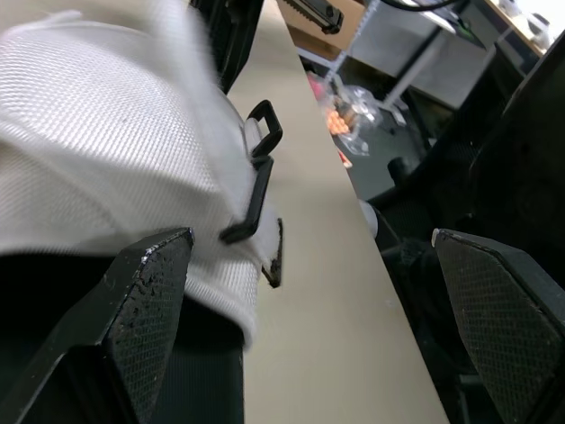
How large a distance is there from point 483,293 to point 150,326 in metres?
0.072

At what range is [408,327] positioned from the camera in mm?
185

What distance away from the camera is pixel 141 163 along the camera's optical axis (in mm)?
92

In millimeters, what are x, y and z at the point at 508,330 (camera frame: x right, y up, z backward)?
(45, -23, -68)

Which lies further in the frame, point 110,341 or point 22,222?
point 22,222

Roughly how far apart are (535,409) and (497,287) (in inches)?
0.87

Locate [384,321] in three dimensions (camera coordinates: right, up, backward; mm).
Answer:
(52, -56, -178)

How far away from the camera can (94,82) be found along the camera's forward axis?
0.100m

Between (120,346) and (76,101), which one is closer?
(120,346)

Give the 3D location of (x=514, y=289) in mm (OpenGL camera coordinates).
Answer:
(45, -15, -67)

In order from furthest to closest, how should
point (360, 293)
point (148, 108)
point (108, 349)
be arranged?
1. point (360, 293)
2. point (148, 108)
3. point (108, 349)

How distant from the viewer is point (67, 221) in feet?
0.275

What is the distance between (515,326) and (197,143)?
0.090 meters

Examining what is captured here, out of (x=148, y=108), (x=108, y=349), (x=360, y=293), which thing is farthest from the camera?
(x=360, y=293)

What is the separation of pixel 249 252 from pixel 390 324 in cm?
10.4

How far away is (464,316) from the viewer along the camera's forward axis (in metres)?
0.084

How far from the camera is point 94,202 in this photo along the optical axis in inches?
3.38

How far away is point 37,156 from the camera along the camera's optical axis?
0.261ft

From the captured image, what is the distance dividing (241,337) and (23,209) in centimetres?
8.0

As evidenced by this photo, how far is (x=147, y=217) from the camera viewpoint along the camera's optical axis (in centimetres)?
9.4

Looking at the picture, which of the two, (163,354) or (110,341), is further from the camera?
(163,354)

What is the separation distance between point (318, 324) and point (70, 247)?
0.345ft

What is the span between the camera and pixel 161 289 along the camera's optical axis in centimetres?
7.8
